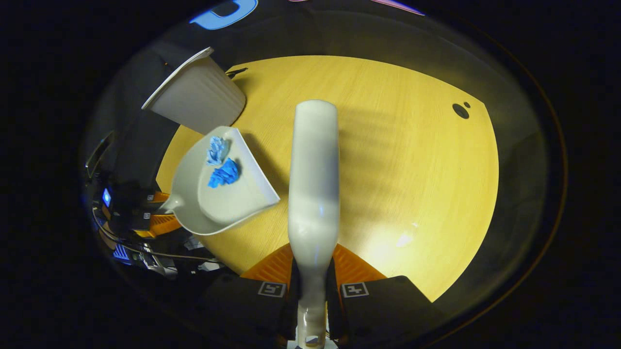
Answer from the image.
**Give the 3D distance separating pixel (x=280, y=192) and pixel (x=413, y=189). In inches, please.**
Best guess: 7.6 in.

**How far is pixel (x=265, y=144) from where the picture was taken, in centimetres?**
It's 24.8 cm away.

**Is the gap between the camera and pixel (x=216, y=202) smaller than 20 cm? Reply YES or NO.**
NO

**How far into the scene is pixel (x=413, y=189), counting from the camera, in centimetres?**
Roughly 18.0 cm.

